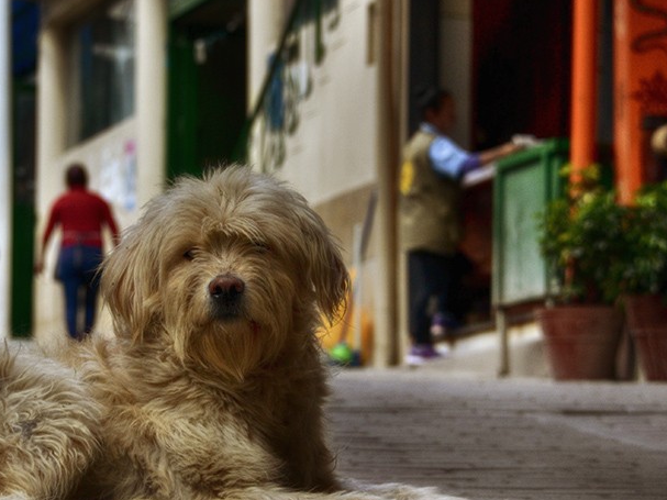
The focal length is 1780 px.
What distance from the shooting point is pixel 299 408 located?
5.56 meters

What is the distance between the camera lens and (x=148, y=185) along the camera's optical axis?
76.5ft

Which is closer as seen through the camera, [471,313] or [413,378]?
[413,378]

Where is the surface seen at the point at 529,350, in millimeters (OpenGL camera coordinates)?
(1554, -795, -14204)

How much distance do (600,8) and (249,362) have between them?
9.23 metres

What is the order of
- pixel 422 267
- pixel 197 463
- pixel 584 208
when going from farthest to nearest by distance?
pixel 422 267 > pixel 584 208 > pixel 197 463

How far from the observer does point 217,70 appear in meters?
23.8

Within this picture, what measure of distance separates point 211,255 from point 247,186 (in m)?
0.26

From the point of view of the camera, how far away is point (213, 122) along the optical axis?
2372cm

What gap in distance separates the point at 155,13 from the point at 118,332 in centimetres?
1816

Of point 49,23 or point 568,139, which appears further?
point 49,23

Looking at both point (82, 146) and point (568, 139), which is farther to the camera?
point (82, 146)

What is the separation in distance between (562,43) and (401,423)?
7.98 metres

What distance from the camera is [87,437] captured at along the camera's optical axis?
5306 mm

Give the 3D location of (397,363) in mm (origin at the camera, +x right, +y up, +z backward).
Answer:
(595, -1058, -16657)

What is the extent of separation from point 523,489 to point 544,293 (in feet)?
22.4

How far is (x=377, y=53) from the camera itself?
17133mm

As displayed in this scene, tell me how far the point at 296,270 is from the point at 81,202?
11.7m

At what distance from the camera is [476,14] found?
652 inches

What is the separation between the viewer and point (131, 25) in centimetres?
2462

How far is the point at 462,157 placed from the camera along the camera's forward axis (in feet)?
49.8

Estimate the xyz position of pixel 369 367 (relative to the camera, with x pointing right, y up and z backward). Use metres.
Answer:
(0.34, -1.11, -16.84)

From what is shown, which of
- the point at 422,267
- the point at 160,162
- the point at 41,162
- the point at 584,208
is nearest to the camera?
the point at 584,208
